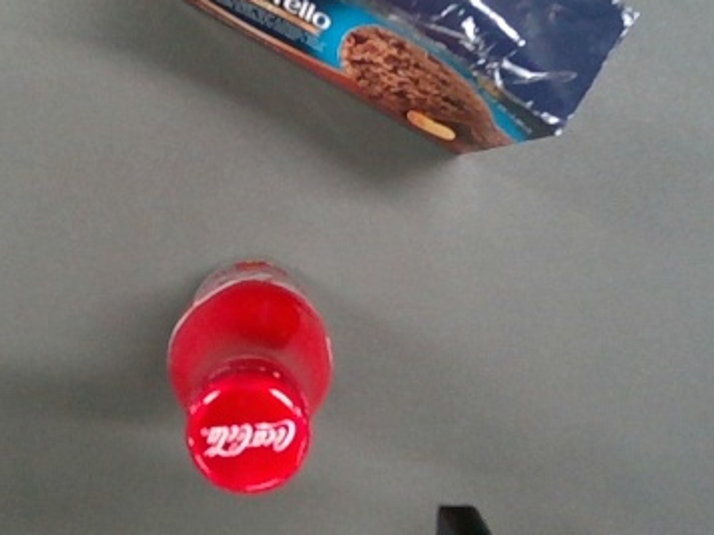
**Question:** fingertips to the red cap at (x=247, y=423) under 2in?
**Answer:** yes

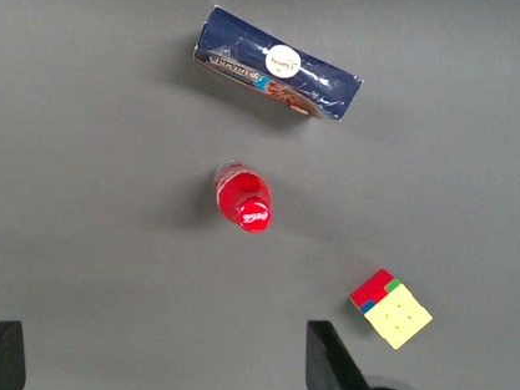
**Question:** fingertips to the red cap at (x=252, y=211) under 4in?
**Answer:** no

